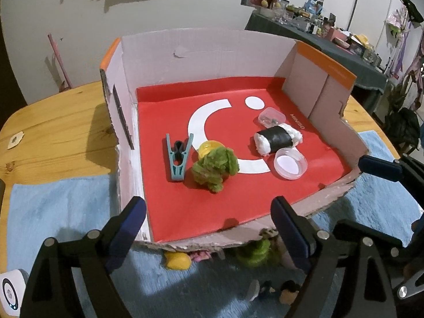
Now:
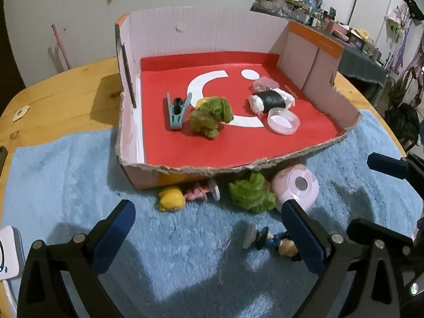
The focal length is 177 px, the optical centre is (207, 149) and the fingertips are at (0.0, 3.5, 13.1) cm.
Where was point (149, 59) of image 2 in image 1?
[146, 89]
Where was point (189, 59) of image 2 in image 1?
[189, 88]
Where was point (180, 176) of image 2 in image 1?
[186, 250]
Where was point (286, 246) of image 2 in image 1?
[286, 296]
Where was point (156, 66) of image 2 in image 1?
[154, 96]
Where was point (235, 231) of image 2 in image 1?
[240, 285]
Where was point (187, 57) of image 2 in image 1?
[188, 85]
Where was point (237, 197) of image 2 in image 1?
[242, 259]
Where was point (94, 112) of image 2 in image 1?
[89, 152]
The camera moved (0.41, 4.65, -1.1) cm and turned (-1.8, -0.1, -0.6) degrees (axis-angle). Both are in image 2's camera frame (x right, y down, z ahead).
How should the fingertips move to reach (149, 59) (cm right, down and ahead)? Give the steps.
Match in image 1: (146, 89)
Lens distortion: too large to triangulate
Depth by eye ≈ 24.3 cm
Right of the camera ≈ -9.0 cm
Down from the camera ≈ -14.0 cm
Offset = (right, down, depth) − fingertips = (-9.0, -14.0, 24.3) − (0.0, 3.5, 13.1) = (-9.0, -17.5, 11.2) cm
Between the fingers? no
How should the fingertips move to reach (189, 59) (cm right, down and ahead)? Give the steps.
Match in image 1: (189, 88)
Lens distortion: too large to triangulate
Depth by eye ≈ 26.3 cm
Right of the camera ≈ -3.0 cm
Down from the camera ≈ -14.7 cm
Offset = (right, down, depth) − fingertips = (-3.0, -14.7, 26.3) − (0.0, 3.5, 13.1) = (-3.0, -18.2, 13.2) cm
Between the fingers? no
